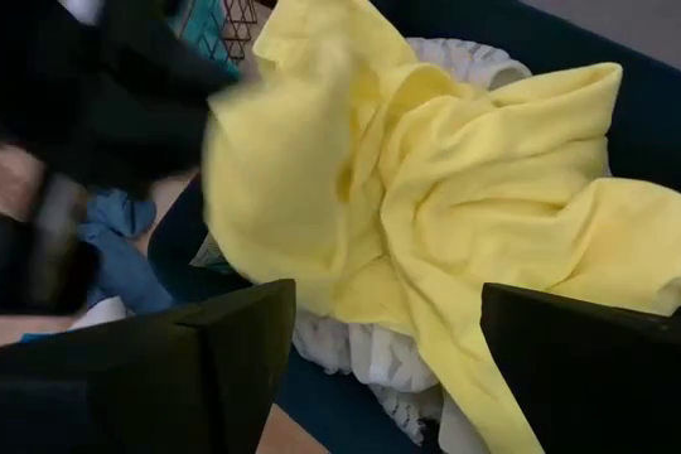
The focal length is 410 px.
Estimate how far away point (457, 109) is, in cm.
24.2
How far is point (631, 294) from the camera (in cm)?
21.5
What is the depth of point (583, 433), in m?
0.072
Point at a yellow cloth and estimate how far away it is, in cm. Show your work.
Pixel: (406, 187)
Edges: (385, 325), (567, 71)
Span in pixels = sqrt((567 - 385)^2 + (325 - 71)^2) = 312 px
Real span: about 19.0 cm
Distance = focal length * real span / span in pixels = 410 * 19.0 / 312 = 25.0 cm
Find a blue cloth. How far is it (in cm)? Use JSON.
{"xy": [120, 218], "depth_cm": 40.1}
